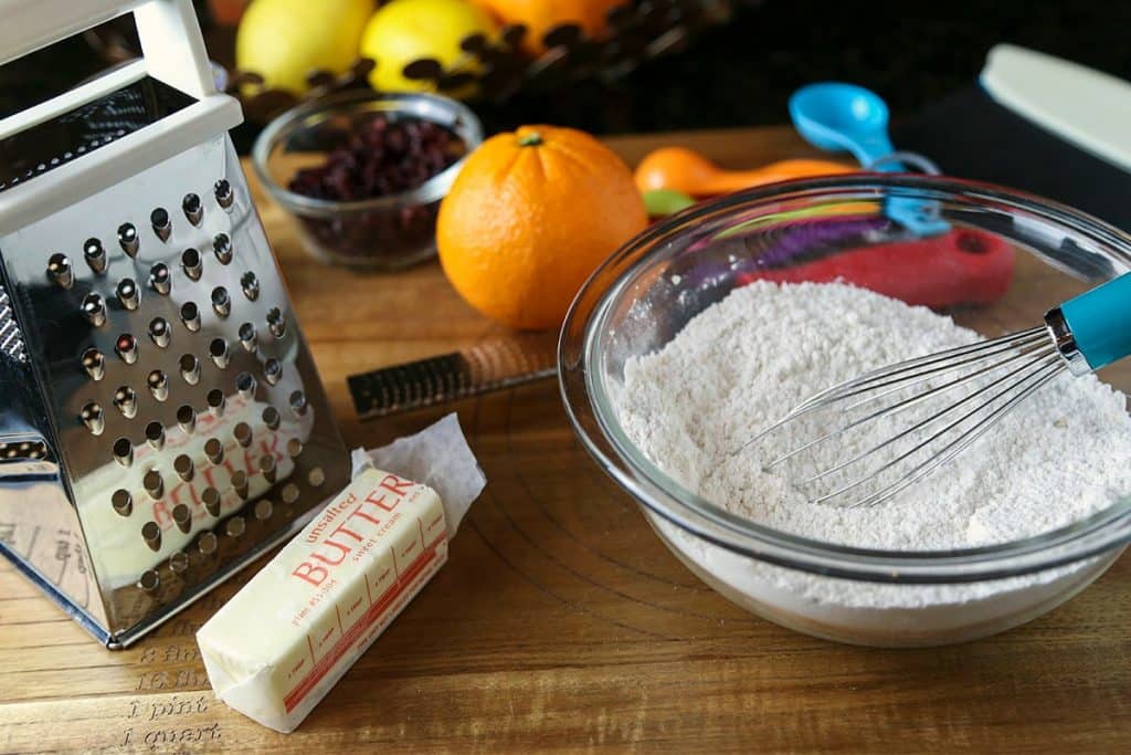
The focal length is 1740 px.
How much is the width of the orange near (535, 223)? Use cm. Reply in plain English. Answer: From the image, the width of the orange near (535, 223) is estimated at 8.3 cm.
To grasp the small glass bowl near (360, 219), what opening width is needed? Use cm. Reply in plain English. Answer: In reality, the small glass bowl near (360, 219) is 8.9 cm wide.
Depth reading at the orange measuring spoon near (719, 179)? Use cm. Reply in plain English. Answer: The orange measuring spoon near (719, 179) sits 79.7 cm from the camera.
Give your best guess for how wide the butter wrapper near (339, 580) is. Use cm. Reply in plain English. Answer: Side to side, the width of the butter wrapper near (339, 580) is about 4.4 cm.
